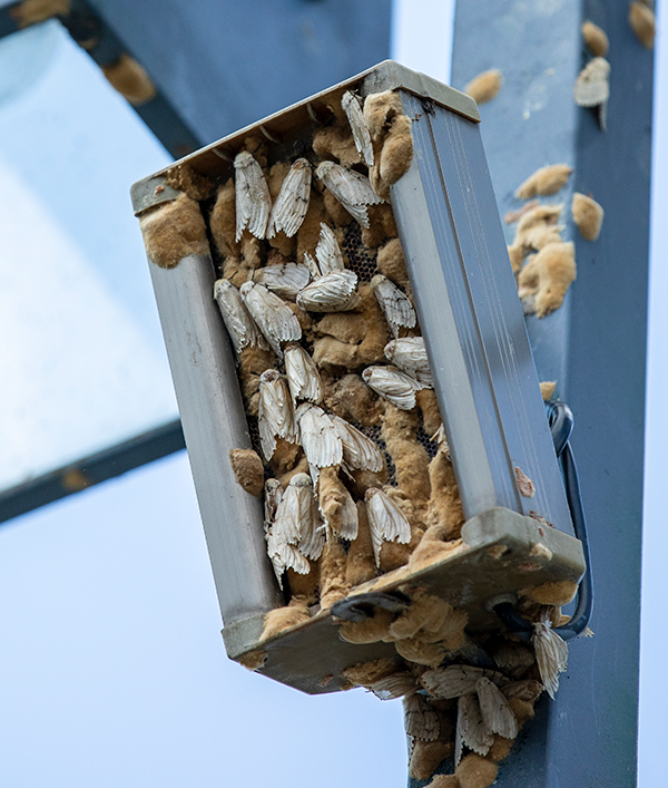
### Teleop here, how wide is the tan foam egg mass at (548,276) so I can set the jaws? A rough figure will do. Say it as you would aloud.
Two centimetres.

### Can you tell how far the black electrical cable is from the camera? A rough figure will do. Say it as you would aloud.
Fifty centimetres.

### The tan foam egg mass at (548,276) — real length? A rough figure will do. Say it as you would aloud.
Three centimetres.

